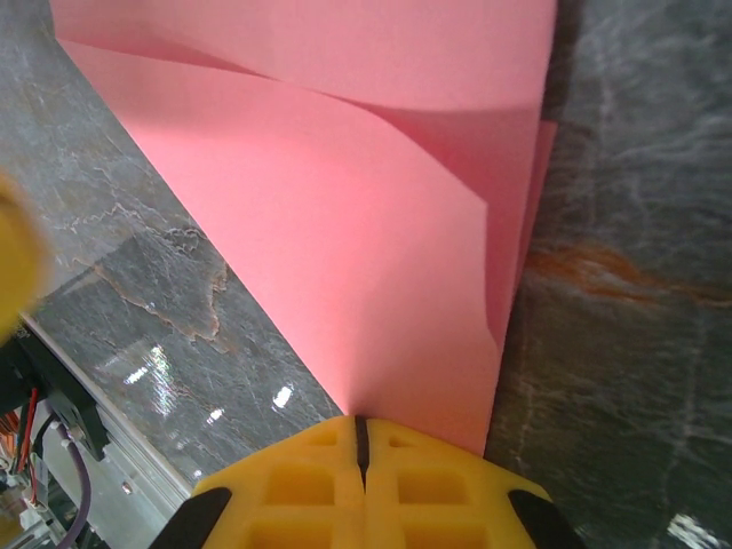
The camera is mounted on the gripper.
does the spot at (x=55, y=397) exceed 28in in distance from the camera
[a] No [b] Yes
Answer: a
How far does the camera sit from the spot at (x=203, y=252)?
[a] 6.2in [b] 9.3in [c] 4.2in
Answer: c
Please verify whether the lens is less than 6in from the spot at (x=195, y=39).
[a] Yes [b] No
Answer: a
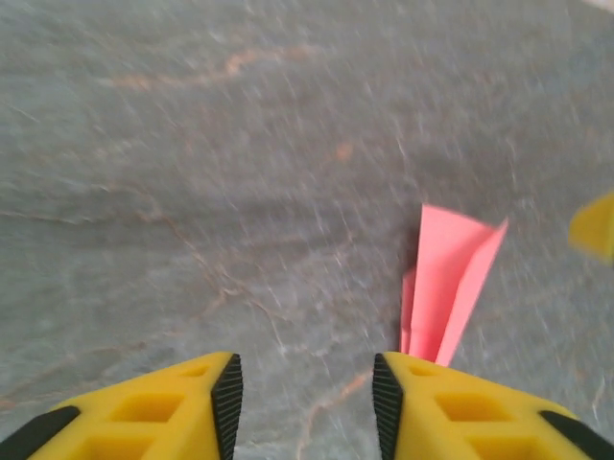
does the spot at (x=553, y=398) exceed 6in in distance from the camera
[a] Yes [b] No
Answer: a
How far does the camera sit from the spot at (x=569, y=144)?
[a] 47.5in [b] 17.5in [c] 28.8in
Answer: b
Please verify whether the lens is less than 20in from the spot at (x=359, y=333).
[a] Yes [b] No
Answer: a
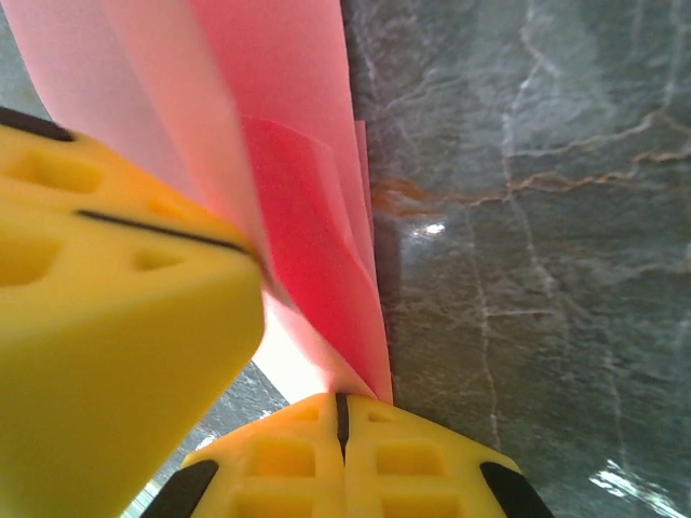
does the spot at (x=458, y=382) exceed 4in in distance from the camera
[a] No [b] Yes
Answer: a
How far does the camera sit from the spot at (x=531, y=348)?
[a] 1.2in [b] 2.4in
Answer: b
Please verify whether the lens is less than 5.1in from the spot at (x=507, y=468).
[a] No [b] Yes
Answer: b
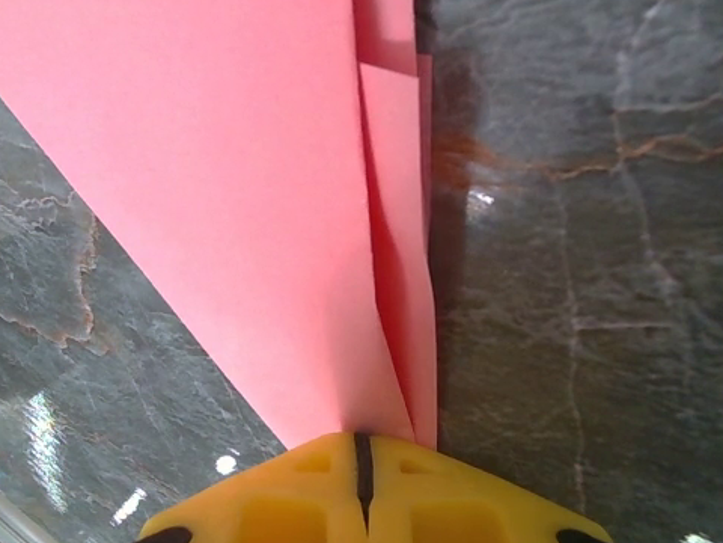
does the spot at (x=580, y=261) exceed 1.3in in distance from the camera
[a] No [b] Yes
Answer: b
How far does the camera sit from the spot at (x=571, y=349)?
[a] 2.6in [b] 12.5in [c] 1.2in [d] 5.7in
Answer: a
Please verify whether the lens is less than 4.5in from the spot at (x=274, y=231).
[a] Yes [b] No
Answer: a
